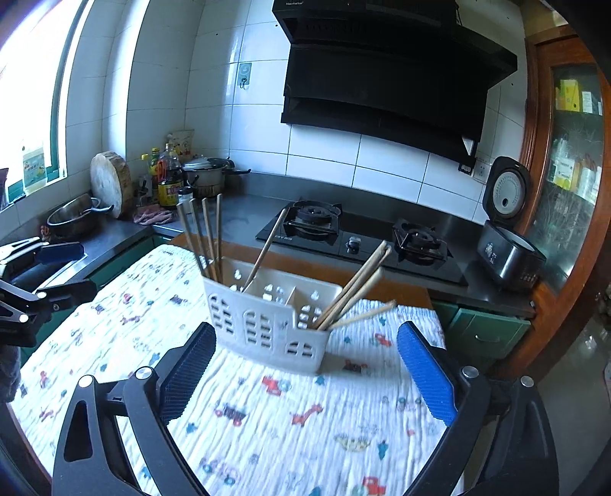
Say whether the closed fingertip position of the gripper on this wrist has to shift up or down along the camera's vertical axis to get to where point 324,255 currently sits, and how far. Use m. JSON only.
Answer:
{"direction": "up", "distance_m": 0.052}

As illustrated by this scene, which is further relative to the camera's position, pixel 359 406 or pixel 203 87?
pixel 203 87

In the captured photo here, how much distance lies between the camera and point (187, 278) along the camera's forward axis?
514mm

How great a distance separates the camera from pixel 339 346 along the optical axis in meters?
0.405

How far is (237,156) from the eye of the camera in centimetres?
111.6

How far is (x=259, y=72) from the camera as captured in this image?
0.868 meters

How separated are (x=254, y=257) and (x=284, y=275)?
0.326m

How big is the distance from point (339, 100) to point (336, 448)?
1.077 m

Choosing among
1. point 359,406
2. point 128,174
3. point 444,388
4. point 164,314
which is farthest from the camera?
point 128,174

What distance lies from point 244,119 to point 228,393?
116.8 cm

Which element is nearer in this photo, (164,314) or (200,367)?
(200,367)

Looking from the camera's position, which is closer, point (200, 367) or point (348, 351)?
point (200, 367)

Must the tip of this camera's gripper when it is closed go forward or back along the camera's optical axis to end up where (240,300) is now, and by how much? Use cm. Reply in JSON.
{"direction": "forward", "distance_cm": 16.1}

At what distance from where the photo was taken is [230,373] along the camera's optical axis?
325 millimetres

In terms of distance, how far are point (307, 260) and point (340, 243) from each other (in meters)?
0.170

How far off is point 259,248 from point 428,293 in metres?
0.504

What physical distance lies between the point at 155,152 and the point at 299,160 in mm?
699

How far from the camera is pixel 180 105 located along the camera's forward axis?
96.5cm

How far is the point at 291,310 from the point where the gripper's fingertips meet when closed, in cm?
15.0

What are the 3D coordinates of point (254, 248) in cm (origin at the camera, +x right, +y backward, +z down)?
(-14.7, -68.3, -3.4)

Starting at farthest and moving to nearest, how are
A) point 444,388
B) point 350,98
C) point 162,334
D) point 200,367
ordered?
point 350,98 > point 162,334 > point 200,367 > point 444,388

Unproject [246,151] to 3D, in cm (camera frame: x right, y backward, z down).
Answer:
(-29.5, -109.1, -55.8)

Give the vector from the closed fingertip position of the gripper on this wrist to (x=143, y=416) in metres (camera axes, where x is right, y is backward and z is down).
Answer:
(-0.049, 0.084, 0.010)

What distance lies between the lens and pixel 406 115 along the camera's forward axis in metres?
0.765

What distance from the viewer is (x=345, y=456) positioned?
0.744ft

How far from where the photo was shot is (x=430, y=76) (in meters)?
0.641

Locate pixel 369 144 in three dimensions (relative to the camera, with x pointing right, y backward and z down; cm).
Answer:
(29.5, -94.8, -52.7)
